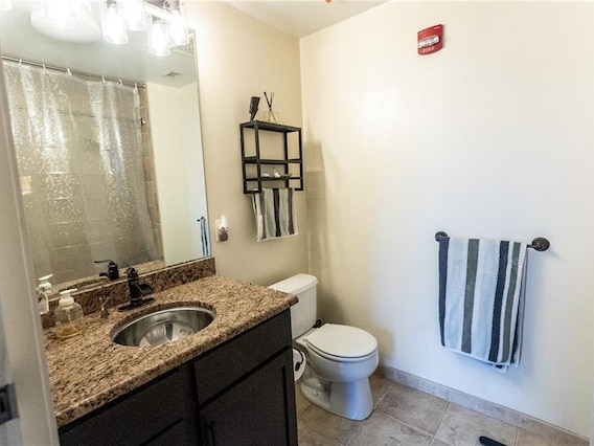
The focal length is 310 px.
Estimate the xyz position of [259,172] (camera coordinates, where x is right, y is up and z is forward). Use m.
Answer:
(-0.21, 0.29, 1.76)

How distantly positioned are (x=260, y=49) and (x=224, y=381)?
5.81 ft

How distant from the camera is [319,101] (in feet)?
6.94

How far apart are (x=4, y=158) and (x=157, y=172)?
1.12m

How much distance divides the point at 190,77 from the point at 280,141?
0.69m

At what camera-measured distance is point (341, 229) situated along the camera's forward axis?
213cm

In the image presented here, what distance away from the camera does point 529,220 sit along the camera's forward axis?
1520 mm

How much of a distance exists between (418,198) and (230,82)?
1232 millimetres

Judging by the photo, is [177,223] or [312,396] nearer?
[177,223]

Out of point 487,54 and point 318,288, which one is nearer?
point 487,54

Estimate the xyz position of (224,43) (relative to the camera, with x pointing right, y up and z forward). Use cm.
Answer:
(-39, 96, 167)

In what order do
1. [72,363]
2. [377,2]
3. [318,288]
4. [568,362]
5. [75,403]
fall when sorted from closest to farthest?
[75,403], [72,363], [568,362], [377,2], [318,288]

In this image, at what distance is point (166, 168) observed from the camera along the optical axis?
58.9 inches

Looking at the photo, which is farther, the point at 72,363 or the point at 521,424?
the point at 521,424

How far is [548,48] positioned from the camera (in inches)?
55.6

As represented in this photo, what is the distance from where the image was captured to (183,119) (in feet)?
5.06

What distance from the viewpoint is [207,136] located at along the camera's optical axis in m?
1.62

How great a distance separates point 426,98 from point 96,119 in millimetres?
1605

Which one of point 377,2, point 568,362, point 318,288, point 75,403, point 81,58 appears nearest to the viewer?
point 75,403

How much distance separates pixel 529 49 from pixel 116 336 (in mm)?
2071

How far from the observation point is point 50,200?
1.13 metres

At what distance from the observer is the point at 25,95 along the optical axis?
1.06m

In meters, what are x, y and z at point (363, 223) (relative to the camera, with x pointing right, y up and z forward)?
(0.42, 0.00, 2.03)
